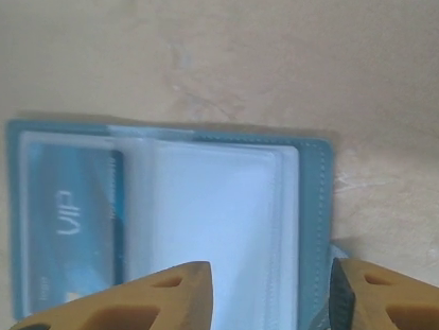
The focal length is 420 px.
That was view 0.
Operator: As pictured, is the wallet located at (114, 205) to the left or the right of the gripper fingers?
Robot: left
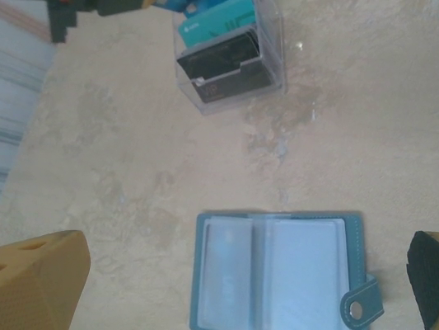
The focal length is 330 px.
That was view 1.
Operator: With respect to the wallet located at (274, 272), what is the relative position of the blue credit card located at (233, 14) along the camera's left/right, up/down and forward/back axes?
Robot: 35 millimeters left, 229 millimeters up, 47 millimeters forward
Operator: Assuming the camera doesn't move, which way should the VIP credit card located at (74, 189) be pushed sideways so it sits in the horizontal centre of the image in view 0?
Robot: right
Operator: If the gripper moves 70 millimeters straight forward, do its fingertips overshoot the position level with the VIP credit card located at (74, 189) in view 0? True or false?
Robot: false
